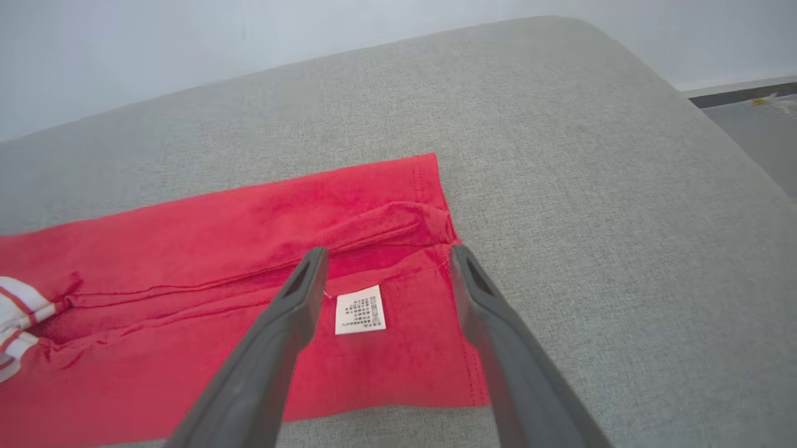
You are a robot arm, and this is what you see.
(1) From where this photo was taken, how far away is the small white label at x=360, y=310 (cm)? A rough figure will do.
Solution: 17 cm
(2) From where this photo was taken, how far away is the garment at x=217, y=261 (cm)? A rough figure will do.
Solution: 21 cm
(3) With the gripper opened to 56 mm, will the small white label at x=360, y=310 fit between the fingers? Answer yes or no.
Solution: Yes
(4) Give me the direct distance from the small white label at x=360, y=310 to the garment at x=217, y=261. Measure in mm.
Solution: 113 mm
